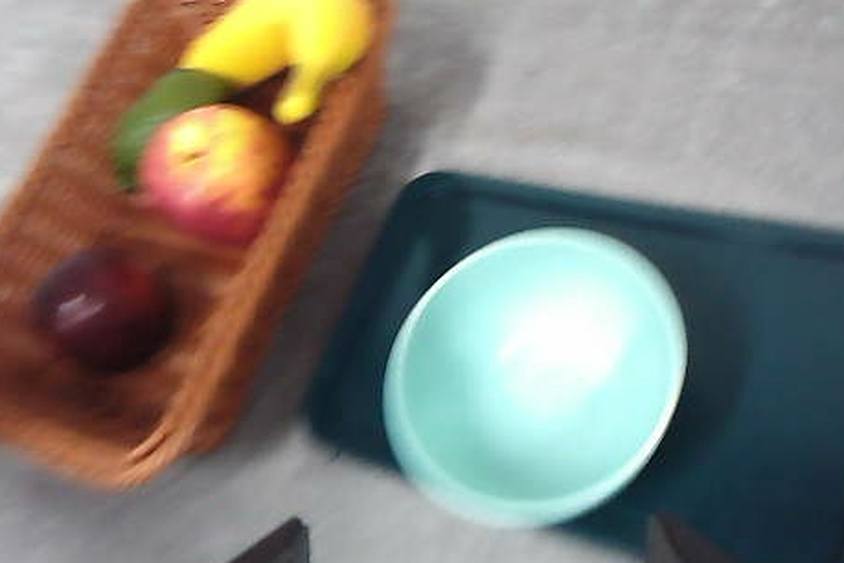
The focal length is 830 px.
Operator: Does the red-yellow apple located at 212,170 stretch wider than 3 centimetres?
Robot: Yes.
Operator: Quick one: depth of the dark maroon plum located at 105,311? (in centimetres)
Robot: 42.5
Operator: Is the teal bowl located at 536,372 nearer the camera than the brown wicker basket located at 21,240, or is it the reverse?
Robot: teal bowl
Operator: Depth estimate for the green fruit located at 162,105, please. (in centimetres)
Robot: 45.5
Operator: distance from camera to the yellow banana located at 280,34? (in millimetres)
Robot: 441
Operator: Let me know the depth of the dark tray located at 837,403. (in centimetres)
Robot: 34.1
